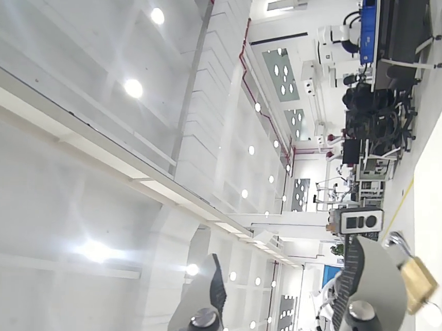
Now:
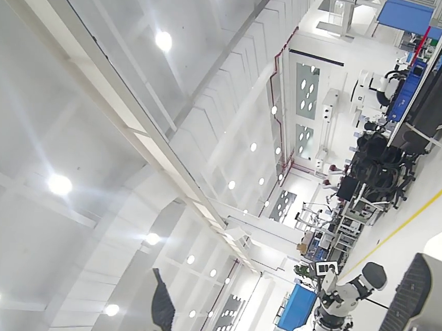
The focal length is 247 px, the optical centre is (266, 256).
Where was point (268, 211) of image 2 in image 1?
[288, 205]
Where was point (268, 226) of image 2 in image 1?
[292, 219]
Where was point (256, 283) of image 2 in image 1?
[301, 277]
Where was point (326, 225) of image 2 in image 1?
[347, 197]
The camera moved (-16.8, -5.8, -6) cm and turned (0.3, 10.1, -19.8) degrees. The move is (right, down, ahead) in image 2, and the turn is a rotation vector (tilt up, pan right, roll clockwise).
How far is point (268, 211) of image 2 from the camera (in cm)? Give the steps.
Same point in image 1: (288, 205)
Lens distortion: small
Without the rotation = (288, 205) rotated by (-0.3, -10.1, 19.8) degrees = (261, 210)
Parallax in x = 261 - 268 = -7 px, too small to triangulate
Depth by eye ≈ 738.8 cm
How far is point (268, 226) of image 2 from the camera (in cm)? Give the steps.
Same point in image 1: (292, 219)
Lens distortion: small
Without the rotation = (292, 219) rotated by (-0.3, -10.1, 19.8) degrees = (260, 224)
Parallax in x = 260 - 268 = -8 px, too small to triangulate
Depth by eye ≈ 635.5 cm
